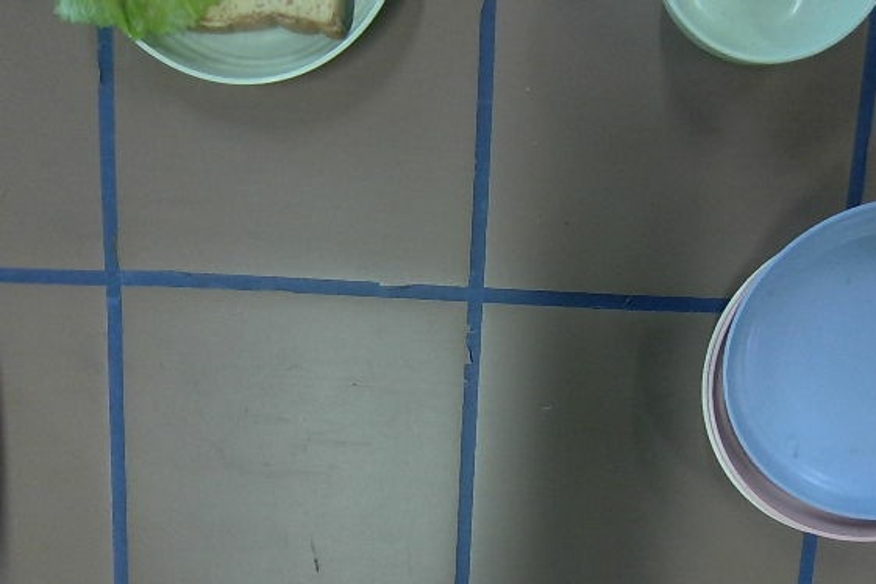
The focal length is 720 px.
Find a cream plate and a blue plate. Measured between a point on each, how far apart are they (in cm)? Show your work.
Cream plate: at (266, 55), depth ≈ 45.0 cm
Blue plate: at (862, 352), depth ≈ 47.8 cm
Gap in the image plane ≈ 42.6 cm
Depth gap = 47.8 − 45.0 = 2.8 cm
Straight-line distance = √(gap in the image plane² + depth gap²) = √(42.6² + 2.8²) = 42.7 cm
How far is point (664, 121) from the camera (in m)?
0.462
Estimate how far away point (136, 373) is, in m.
0.489
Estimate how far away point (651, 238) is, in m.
0.474
